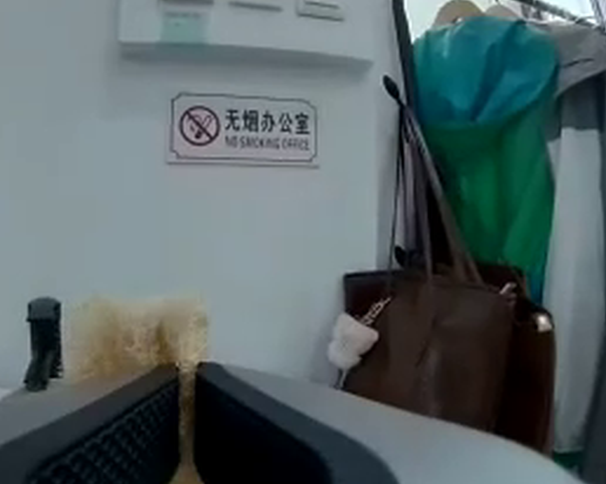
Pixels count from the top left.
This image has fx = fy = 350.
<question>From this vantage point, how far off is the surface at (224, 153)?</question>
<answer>54.0 cm from the camera.</answer>
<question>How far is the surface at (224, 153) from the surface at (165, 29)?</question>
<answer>Roughly 21.5 cm.</answer>
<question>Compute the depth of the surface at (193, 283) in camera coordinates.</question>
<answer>Approximately 53.9 cm.</answer>
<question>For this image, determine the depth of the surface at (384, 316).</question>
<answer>Roughly 55.9 cm from the viewpoint.</answer>
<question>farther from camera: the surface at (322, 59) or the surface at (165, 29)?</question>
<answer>It's the surface at (322, 59).</answer>
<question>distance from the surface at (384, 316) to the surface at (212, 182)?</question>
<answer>I'd say 33.4 cm.</answer>
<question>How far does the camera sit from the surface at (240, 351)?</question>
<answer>Roughly 57.9 cm from the viewpoint.</answer>
